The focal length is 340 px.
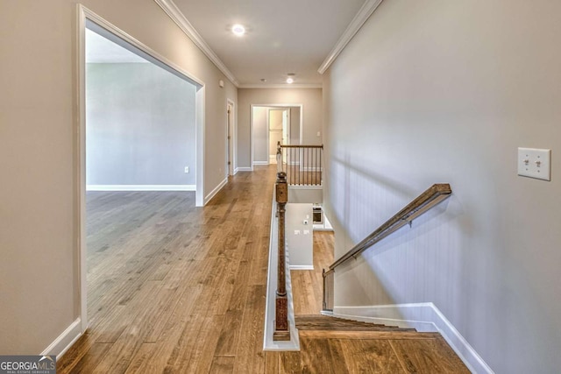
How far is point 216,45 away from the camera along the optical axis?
534cm

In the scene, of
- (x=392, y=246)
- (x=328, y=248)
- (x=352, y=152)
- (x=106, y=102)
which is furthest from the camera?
(x=328, y=248)

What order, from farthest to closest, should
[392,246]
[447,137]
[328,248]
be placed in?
[328,248] → [392,246] → [447,137]

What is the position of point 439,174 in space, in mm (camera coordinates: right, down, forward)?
(1007, -78, 2123)

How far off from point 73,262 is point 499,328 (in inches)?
87.6

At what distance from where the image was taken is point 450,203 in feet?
6.55

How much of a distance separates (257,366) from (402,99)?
2.28 m

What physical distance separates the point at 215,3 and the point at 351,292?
3.97 metres

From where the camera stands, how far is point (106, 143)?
7070 millimetres

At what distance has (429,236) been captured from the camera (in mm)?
2295

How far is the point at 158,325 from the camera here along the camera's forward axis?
2.08m

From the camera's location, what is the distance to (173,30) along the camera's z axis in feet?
12.8

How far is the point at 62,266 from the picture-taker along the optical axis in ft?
5.96

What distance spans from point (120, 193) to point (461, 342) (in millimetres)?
6624

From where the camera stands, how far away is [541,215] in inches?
51.0

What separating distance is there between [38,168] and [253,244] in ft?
7.59

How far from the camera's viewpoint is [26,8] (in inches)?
60.7

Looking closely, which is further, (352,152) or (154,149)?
(154,149)

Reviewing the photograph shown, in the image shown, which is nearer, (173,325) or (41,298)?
(41,298)

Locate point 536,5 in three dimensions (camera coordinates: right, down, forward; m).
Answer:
(0.99, -0.70, 1.30)

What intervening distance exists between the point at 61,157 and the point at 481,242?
222 cm

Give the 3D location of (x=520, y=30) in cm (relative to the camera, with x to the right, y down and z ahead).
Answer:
(99, -65, 138)
